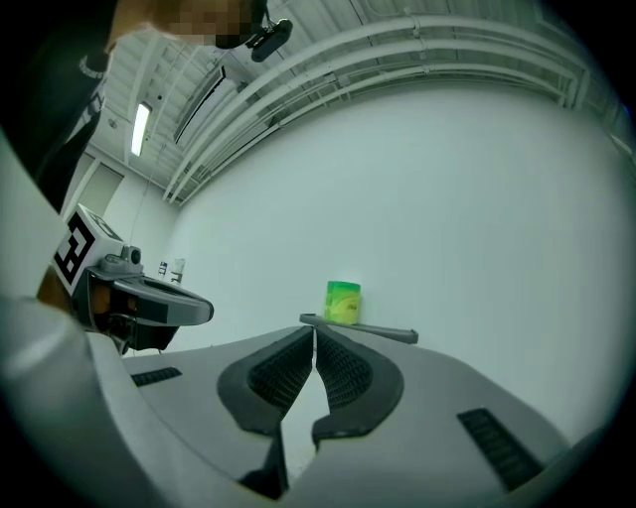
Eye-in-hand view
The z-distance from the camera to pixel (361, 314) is 40.8 cm.
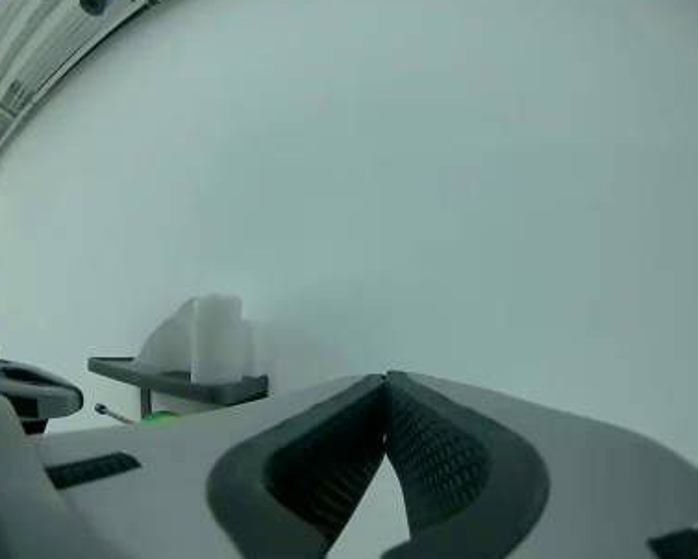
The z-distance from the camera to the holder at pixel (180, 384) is 29.4 cm.
